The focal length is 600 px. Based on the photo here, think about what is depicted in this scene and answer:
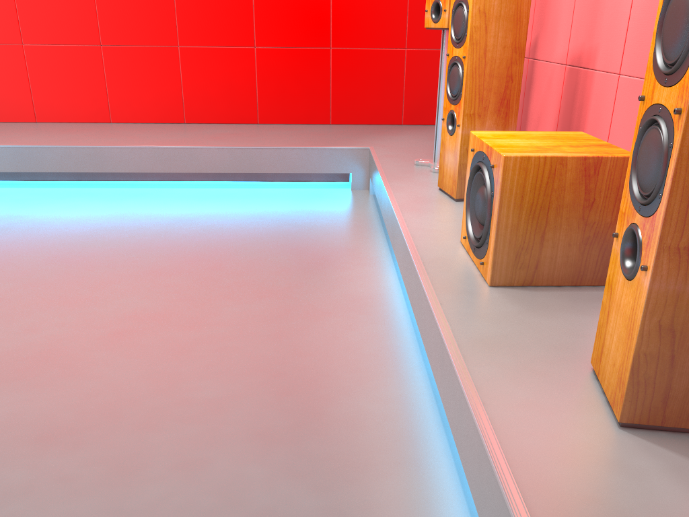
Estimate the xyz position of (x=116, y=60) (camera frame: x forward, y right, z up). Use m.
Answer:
(3.93, -1.50, 1.31)

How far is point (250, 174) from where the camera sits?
143 inches

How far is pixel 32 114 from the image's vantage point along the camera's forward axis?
13.2 ft

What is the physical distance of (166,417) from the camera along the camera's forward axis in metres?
1.47

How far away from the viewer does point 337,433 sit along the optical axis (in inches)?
56.2

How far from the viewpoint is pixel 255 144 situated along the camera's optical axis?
3445mm

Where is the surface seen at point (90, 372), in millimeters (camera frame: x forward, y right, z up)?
(1657, -706, -317)

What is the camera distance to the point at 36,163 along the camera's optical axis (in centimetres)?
336

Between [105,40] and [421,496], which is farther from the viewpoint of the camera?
[105,40]

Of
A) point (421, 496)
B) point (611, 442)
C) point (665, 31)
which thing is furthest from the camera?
point (421, 496)

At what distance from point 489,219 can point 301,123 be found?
8.98 ft

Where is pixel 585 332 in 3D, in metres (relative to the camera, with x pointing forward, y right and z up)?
(1.39, 0.56, -0.17)

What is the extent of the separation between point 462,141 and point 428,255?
26.3 inches

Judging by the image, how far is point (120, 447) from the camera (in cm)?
137

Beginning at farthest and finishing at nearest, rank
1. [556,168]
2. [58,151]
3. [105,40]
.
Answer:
[105,40]
[58,151]
[556,168]

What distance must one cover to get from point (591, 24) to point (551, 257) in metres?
1.27

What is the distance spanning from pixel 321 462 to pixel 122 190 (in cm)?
255

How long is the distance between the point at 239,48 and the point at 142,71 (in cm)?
67

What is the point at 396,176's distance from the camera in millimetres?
2777

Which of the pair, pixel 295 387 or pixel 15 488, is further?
pixel 295 387

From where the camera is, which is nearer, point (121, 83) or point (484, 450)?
point (484, 450)

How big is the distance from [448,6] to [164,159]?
1.75 m

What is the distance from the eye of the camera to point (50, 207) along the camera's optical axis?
10.1 ft
